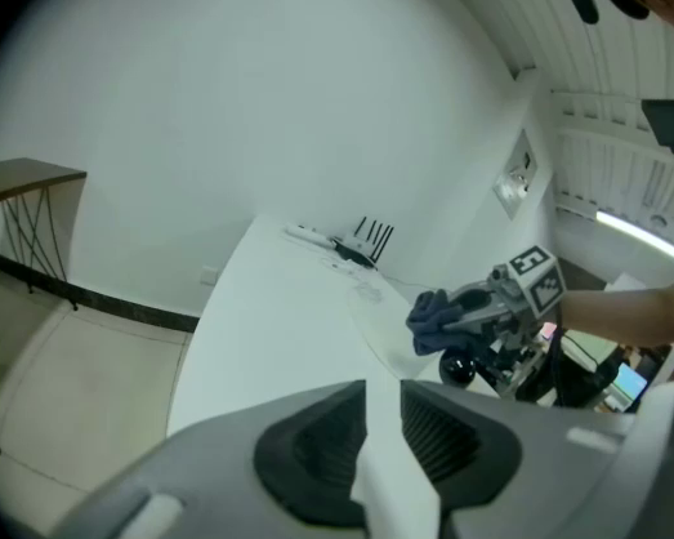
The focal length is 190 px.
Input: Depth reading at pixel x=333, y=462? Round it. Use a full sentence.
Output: The image puts pixel x=333, y=462 at a depth of 7 centimeters.
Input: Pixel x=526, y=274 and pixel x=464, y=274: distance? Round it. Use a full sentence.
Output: The 3D distance between pixel x=526, y=274 and pixel x=464, y=274 comes to 129 centimeters.
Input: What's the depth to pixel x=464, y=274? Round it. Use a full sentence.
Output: The estimated depth of pixel x=464, y=274 from the camera is 125 centimeters.
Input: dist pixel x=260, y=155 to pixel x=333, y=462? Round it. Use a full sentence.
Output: The actual distance between pixel x=260, y=155 and pixel x=333, y=462 is close to 103 centimeters.
